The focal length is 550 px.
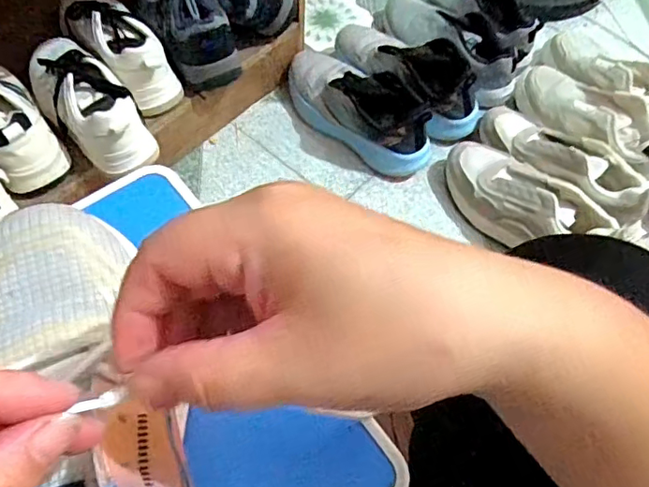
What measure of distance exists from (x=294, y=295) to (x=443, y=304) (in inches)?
1.53

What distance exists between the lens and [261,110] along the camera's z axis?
94.2cm

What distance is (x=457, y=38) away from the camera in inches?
37.07

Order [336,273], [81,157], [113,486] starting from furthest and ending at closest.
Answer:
[81,157], [113,486], [336,273]

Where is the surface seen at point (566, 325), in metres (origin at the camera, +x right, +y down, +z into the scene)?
(0.067, 0.023, 0.154)

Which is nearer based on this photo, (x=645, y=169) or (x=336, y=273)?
(x=336, y=273)

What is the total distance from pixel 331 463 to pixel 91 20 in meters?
0.71

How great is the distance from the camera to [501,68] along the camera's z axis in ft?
2.99

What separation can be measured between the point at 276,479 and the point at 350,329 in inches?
6.08

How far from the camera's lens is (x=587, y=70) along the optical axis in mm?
943

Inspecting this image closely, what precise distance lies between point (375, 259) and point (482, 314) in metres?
0.03

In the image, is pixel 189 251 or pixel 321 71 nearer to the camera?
pixel 189 251

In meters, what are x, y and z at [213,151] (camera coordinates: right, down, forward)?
(-0.181, -0.150, 0.899)

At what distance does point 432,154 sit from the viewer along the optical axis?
0.90 meters

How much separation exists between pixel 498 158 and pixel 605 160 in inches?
5.86

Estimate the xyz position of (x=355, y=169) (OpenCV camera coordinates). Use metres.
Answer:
(0.050, -0.121, 0.900)

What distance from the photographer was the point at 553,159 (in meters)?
0.80

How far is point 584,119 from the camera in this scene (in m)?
0.86

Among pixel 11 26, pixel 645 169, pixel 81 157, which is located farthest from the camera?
pixel 11 26

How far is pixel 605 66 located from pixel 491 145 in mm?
244

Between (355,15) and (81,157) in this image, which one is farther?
(355,15)

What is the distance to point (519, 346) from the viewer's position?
0.490ft

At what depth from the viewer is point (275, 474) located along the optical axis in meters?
0.27
